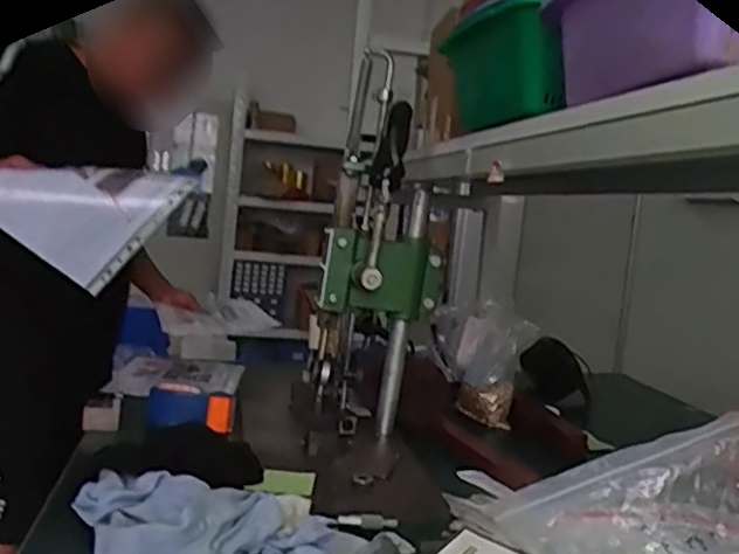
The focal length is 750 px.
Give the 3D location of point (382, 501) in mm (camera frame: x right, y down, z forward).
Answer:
(19, 311, 1030)

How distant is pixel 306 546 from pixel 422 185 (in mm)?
646

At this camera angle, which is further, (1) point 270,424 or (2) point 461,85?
(1) point 270,424

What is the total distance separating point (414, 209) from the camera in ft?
4.060

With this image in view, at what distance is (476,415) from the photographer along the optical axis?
1503 mm

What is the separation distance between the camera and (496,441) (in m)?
1.477

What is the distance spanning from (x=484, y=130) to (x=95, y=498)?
62.2cm

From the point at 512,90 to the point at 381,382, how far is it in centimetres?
62.5

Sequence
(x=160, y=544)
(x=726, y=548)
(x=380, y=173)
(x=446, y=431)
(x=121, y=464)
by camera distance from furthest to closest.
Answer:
(x=446, y=431), (x=380, y=173), (x=121, y=464), (x=160, y=544), (x=726, y=548)

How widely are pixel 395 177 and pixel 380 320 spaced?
0.850 feet

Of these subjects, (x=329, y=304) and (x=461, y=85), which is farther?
(x=329, y=304)

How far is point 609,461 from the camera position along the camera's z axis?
2.138 ft

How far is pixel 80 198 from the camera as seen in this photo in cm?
126.0

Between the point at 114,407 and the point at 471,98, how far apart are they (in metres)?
0.779

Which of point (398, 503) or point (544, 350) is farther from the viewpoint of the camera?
point (544, 350)

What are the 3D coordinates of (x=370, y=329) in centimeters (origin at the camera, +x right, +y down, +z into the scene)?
(0.1, 9.1, 129.8)

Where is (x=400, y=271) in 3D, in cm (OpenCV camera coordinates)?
(5.2, -0.9, 124.6)

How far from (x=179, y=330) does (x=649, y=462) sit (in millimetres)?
1525

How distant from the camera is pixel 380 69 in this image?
1.271 m

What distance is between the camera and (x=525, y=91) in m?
0.790

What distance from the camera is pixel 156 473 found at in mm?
869

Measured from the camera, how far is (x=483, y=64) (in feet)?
2.854

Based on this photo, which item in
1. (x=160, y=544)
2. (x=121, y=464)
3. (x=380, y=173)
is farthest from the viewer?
(x=380, y=173)
